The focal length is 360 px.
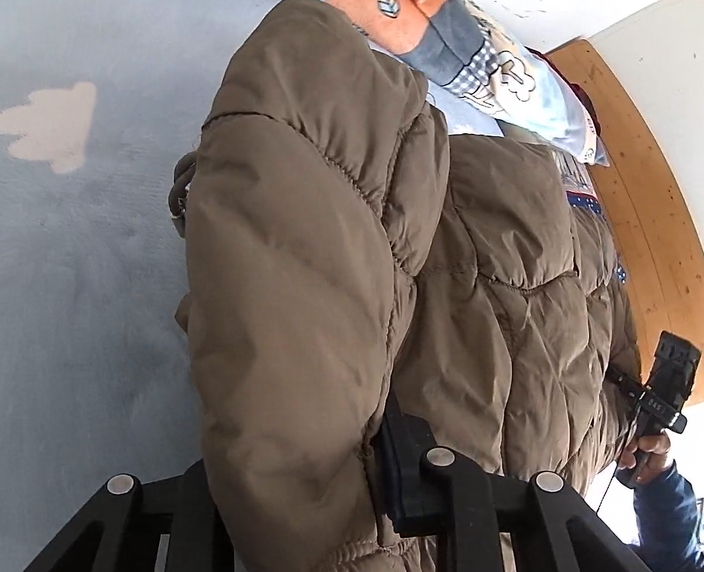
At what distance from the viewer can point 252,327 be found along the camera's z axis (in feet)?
0.250

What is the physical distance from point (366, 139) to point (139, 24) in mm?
303

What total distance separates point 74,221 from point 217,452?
17.8cm

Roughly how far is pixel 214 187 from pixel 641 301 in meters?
1.311

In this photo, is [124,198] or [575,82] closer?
[124,198]

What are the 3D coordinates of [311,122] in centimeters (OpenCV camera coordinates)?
(-1.2, -5.0, 10.3)

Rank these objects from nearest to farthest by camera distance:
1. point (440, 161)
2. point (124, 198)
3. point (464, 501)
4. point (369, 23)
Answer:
1. point (464, 501)
2. point (440, 161)
3. point (124, 198)
4. point (369, 23)

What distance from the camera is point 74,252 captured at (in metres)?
0.158

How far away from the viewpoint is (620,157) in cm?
94.6

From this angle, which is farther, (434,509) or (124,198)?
(124,198)

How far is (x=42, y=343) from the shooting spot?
0.132 meters

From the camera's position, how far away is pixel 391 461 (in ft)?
0.277

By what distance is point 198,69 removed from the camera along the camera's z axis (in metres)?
0.261

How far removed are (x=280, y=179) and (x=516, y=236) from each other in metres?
0.158

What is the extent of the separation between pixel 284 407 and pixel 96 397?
0.137 meters

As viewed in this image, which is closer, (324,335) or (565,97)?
(324,335)

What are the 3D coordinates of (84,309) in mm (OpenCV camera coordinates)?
(-142, 12, 154)

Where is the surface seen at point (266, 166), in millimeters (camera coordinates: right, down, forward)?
(-21, -30, 86)

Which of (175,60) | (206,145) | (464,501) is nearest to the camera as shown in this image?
(464,501)

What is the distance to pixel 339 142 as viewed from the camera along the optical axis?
0.111 meters

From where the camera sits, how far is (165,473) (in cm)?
15.2

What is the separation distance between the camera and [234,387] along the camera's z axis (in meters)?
0.071

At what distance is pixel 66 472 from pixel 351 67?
0.727ft
